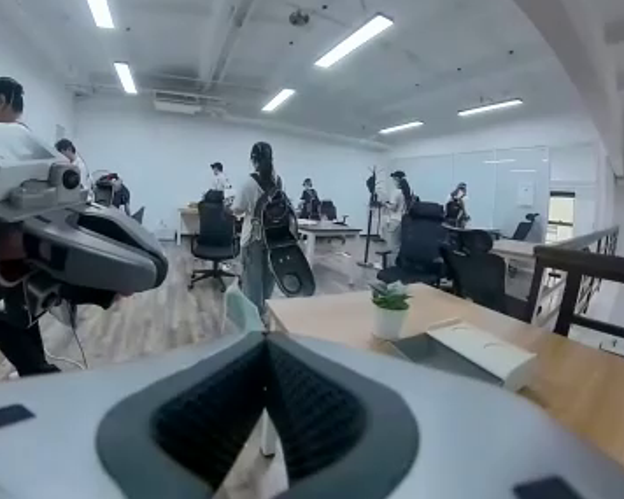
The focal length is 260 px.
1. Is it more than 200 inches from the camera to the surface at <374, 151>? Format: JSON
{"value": true}
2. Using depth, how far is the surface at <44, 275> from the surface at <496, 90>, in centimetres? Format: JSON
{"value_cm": 639.8}
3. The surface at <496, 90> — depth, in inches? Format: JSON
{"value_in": 165.4}
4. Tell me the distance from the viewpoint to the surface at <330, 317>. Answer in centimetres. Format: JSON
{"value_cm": 91.3}
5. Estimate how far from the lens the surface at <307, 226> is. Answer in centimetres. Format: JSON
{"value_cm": 344.4}
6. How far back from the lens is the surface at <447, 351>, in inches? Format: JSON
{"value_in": 24.9}
